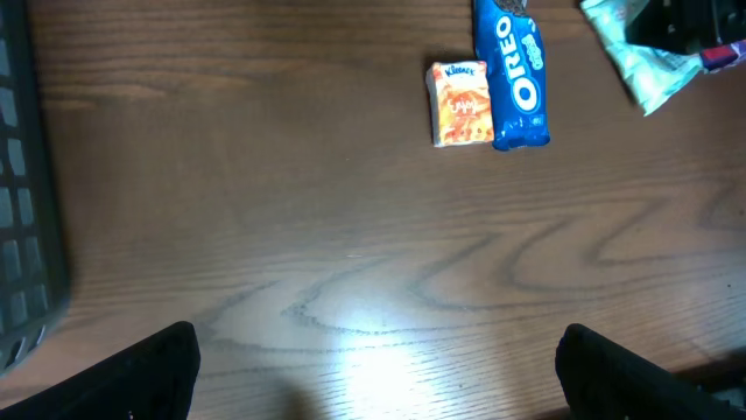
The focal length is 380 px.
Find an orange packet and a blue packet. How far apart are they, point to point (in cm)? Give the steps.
Orange packet: pixel (457, 79), depth ≈ 33.9 cm
Blue packet: pixel (508, 42), depth ≈ 33.8 cm
Gap in the image plane ≈ 5.7 cm
Depth gap = 33.9 − 33.8 = 0.1 cm
Total distance = √(gap in the image plane² + depth gap²) = √(5.7² + 0.1²) = 5.7 cm
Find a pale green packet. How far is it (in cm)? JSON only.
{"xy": [656, 70], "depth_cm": 37.8}
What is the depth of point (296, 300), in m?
0.355
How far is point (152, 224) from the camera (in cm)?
33.2
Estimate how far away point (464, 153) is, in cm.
37.5
